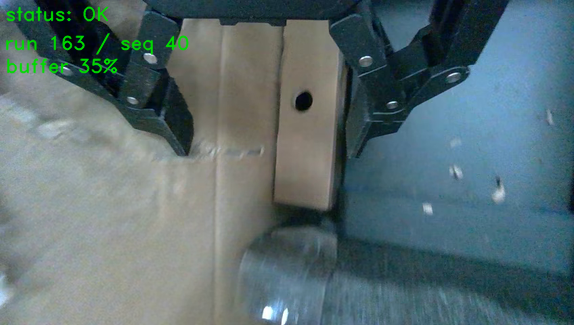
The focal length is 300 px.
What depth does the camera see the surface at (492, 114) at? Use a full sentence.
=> From where the picture was taken, the surface at (492, 114) is about 9.3 in away.
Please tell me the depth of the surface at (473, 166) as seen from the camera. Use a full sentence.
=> Seen from the camera, the surface at (473, 166) lies at a depth of 9.4 in.
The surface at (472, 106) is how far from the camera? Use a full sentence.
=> In this image, the depth of the surface at (472, 106) is roughly 9.5 in.
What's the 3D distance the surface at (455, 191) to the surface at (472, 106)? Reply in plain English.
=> Straight-line distance, the surface at (455, 191) to the surface at (472, 106): 2.8 in.
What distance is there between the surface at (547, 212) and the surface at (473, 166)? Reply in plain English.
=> Straight-line distance, the surface at (547, 212) to the surface at (473, 166): 2.3 in.
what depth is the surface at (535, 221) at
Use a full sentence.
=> The surface at (535, 221) is at a depth of 8.5 in.
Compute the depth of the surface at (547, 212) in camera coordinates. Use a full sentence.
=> The surface at (547, 212) appears at a camera distance of 8.7 in.
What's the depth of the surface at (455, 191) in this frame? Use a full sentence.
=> Judging by eye, the surface at (455, 191) is 9.6 in from the camera.
